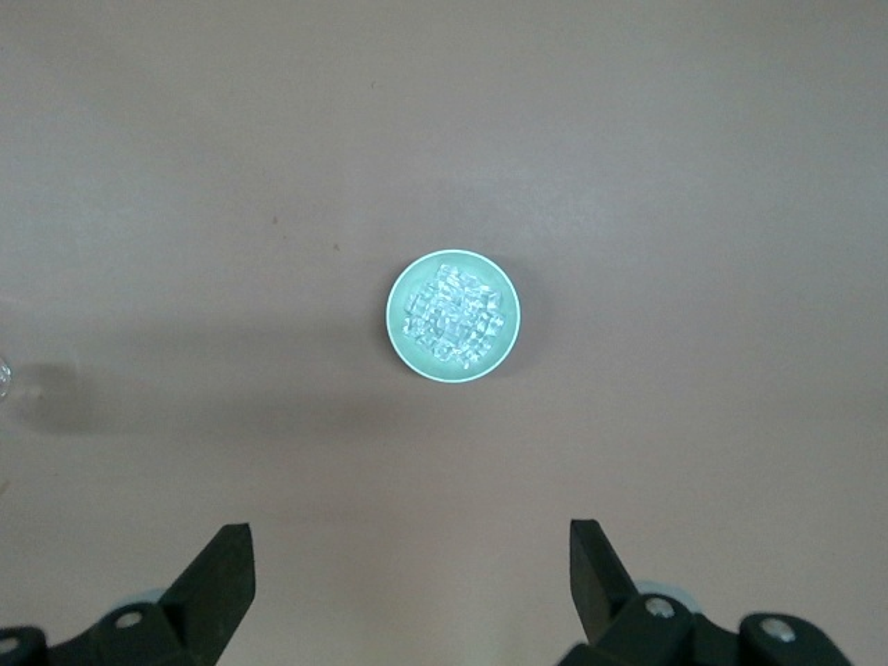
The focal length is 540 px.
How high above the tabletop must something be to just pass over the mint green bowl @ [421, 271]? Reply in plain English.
Measured up from the tabletop, the highest point of the mint green bowl @ [421, 271] is at 4.1 cm.
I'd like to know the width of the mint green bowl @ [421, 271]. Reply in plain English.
The mint green bowl @ [421, 271] measures 13.6 cm across.
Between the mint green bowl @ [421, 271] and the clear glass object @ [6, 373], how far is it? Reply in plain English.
The direct distance between the clear glass object @ [6, 373] and the mint green bowl @ [421, 271] works out to 48.4 cm.
